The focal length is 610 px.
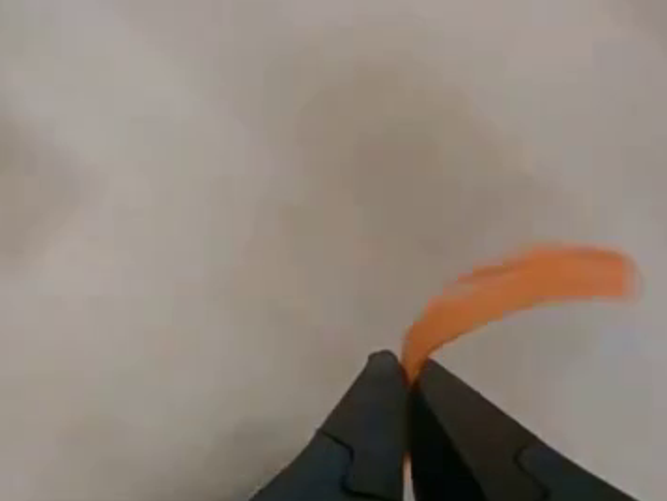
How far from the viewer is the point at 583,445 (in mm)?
197

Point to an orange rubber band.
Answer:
[522, 288]

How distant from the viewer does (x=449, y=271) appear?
0.184 metres

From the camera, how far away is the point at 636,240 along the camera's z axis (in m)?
0.177

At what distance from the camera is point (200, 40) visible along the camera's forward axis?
6.79 inches

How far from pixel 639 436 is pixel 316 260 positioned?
0.122 m

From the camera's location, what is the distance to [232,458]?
20.8 centimetres

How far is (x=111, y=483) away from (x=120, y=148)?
11.9 centimetres

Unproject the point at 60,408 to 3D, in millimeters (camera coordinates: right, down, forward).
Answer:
(-93, 54, 208)

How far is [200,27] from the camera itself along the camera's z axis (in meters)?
0.172

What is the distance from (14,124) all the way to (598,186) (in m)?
0.172

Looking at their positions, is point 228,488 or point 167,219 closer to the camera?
point 167,219

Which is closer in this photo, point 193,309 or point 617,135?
point 617,135

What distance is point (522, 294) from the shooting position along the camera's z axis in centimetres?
18.4

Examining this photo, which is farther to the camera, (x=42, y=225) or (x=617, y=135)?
(x=42, y=225)

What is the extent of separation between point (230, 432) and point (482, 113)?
131 millimetres

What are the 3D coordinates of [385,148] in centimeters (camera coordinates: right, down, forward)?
(1.5, -2.9, 17.6)

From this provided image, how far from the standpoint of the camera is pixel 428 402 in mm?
85
